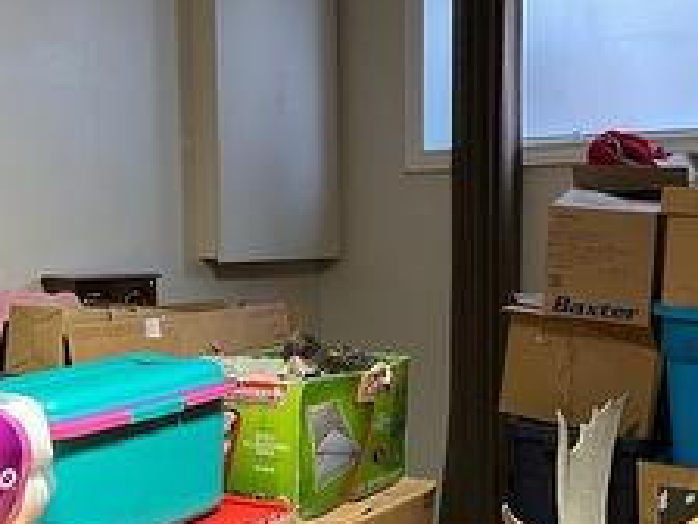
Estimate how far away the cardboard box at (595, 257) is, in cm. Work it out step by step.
Opposite edges: (599, 192), (599, 320)
True size ≈ 31.3 cm
Apparent size = 320 - 192 = 128 px
Focal length ≈ 1120 px
Depth = focal length × true size / apparent size = 1120 × 31.3 / 128 = 273.9 cm
